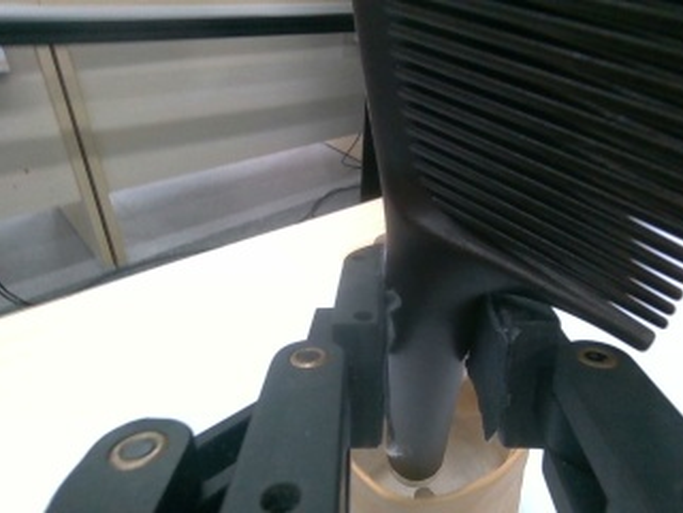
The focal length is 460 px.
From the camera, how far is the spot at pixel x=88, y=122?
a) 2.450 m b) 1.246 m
b)
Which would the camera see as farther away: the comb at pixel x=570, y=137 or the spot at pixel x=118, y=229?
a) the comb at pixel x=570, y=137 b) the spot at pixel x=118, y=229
b)
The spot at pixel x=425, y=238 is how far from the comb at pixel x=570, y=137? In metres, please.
0.028 m
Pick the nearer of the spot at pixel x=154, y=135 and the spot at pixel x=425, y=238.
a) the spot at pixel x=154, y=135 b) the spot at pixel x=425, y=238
b)
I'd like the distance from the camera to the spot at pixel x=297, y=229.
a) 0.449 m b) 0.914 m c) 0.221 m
a)
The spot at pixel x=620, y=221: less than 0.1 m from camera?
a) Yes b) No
a)
